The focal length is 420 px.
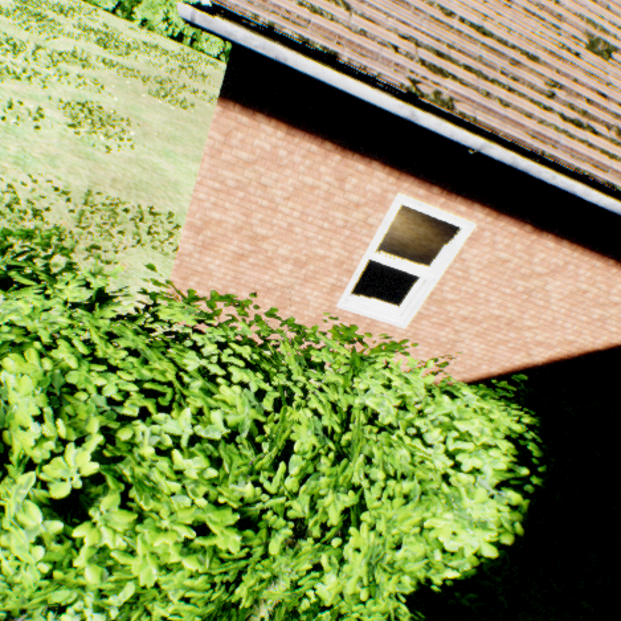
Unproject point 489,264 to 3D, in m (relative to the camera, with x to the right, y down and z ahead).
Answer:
(2.17, -0.56, 5.36)

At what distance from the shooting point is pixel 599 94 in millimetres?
4972

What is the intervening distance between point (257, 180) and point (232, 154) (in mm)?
368

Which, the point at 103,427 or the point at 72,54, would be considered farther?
the point at 72,54

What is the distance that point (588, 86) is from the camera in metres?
4.93

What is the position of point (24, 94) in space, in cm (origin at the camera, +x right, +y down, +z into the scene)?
(-679, -510, 979)

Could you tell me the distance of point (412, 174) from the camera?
4.64m

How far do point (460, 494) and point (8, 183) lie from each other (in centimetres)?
752

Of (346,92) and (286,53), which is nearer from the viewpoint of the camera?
(286,53)

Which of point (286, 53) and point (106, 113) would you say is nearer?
point (286, 53)

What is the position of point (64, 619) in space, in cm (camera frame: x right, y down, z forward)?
(-117, 147, 191)

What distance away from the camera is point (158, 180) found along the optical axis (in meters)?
8.91

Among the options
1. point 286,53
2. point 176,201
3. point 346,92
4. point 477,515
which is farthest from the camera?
point 176,201

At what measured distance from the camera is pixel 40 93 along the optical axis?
405 inches

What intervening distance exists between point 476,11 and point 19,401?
17.6 ft

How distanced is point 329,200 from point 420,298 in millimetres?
1824

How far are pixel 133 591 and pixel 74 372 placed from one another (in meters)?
1.20

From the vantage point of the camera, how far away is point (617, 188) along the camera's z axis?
4676mm

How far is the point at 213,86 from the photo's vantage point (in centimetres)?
1987

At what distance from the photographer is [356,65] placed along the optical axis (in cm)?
380

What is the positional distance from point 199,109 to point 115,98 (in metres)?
3.73

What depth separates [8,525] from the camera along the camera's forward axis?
1.36 metres

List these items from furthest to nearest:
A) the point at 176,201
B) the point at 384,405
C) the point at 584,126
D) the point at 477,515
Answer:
the point at 176,201 > the point at 584,126 > the point at 384,405 > the point at 477,515
